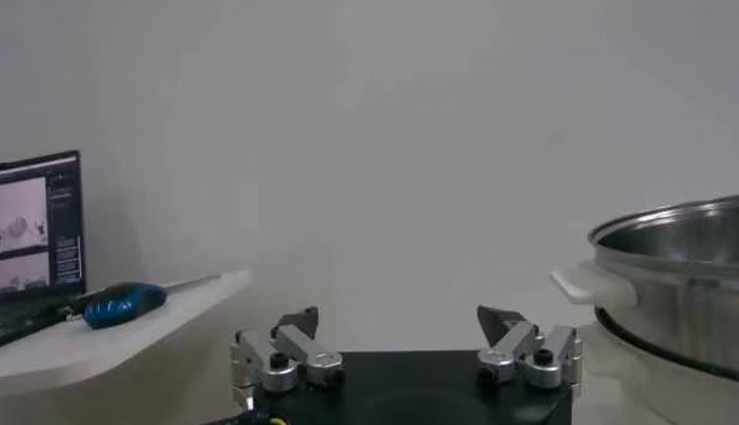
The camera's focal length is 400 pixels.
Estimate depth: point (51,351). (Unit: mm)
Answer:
369 millimeters.
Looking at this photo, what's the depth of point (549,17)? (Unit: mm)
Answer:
600 millimeters.
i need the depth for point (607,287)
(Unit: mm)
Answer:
302 millimeters.
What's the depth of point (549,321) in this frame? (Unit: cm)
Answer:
63.7 centimeters.
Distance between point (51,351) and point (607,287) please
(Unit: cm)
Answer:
48.9 centimeters.
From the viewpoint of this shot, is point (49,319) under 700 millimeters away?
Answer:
Yes.
